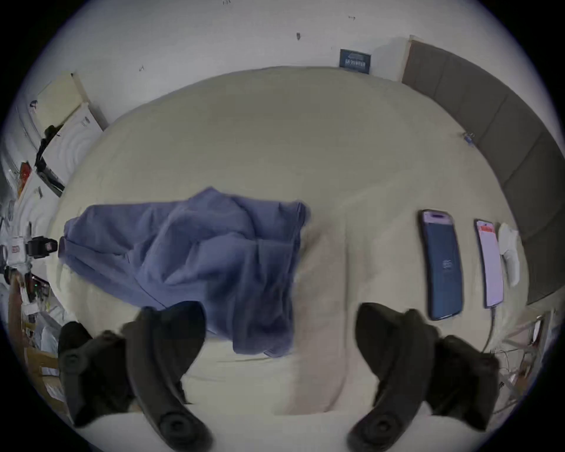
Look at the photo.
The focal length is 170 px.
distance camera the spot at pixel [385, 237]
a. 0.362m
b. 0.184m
b

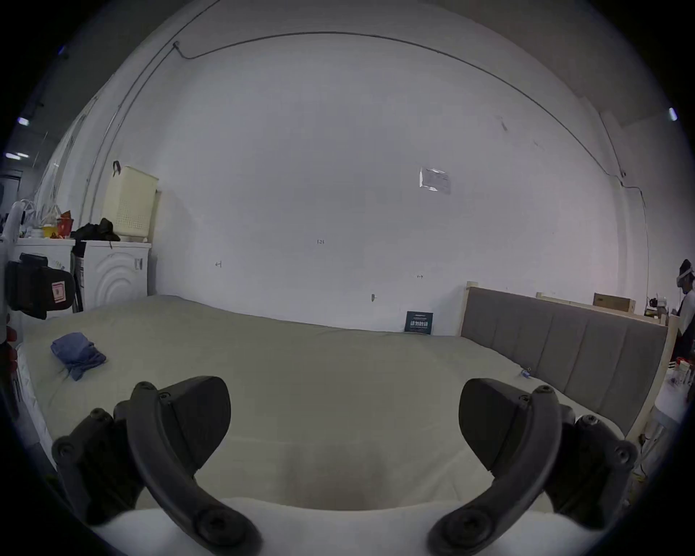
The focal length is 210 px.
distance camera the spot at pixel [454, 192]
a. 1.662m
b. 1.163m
b

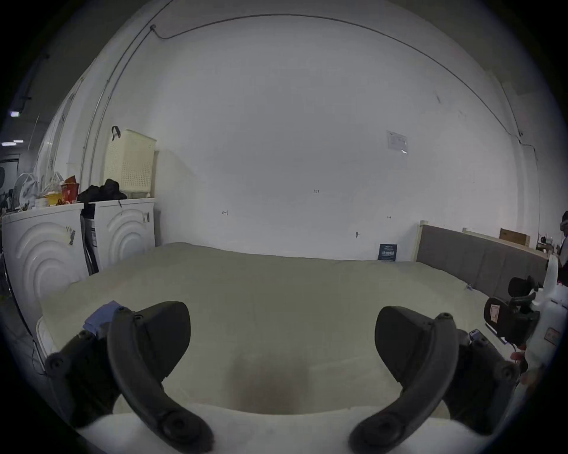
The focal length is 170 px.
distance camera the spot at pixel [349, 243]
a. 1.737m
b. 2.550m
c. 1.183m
c

